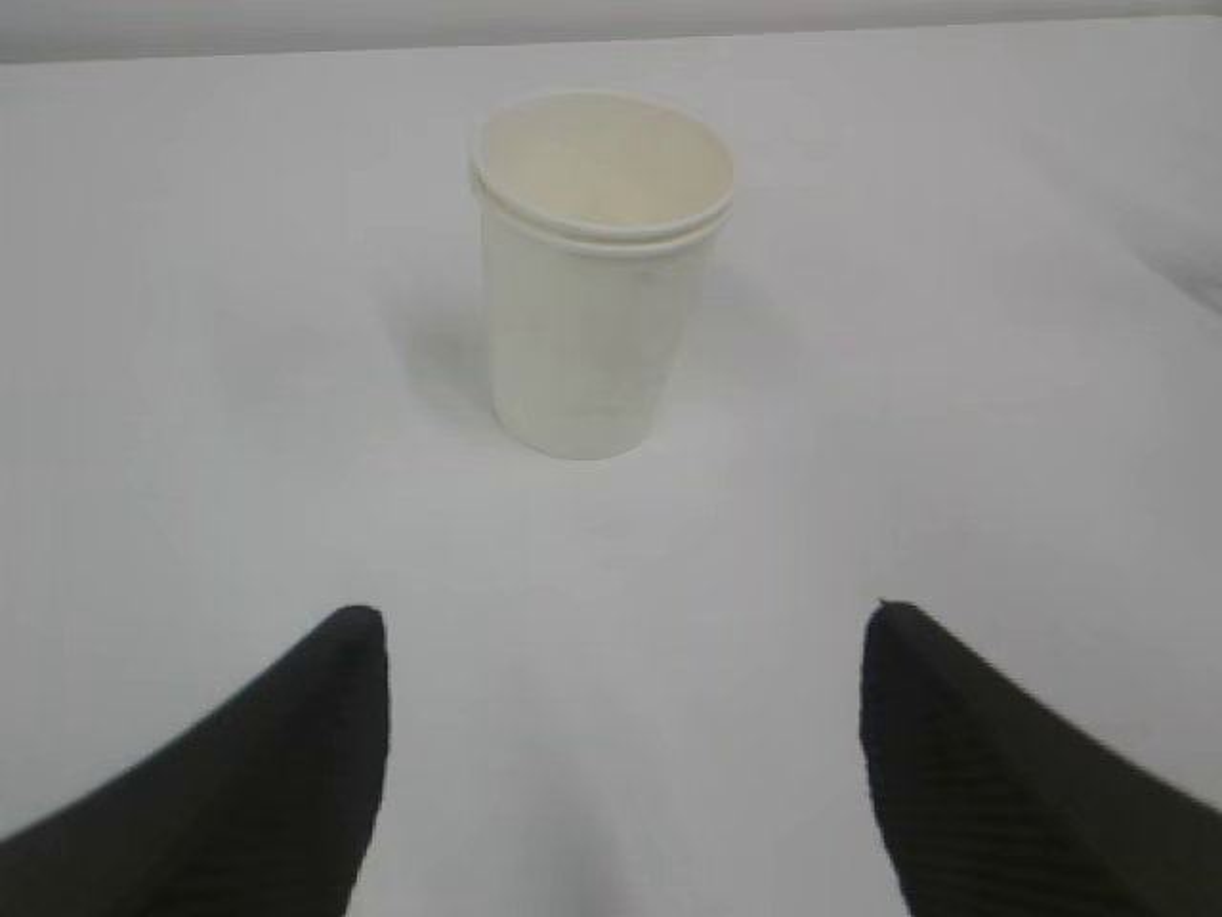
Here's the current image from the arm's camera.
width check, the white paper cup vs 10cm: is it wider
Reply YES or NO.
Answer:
NO.
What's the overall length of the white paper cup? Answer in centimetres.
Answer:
Approximately 10.3cm.
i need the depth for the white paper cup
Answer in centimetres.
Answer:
Approximately 26.0cm.
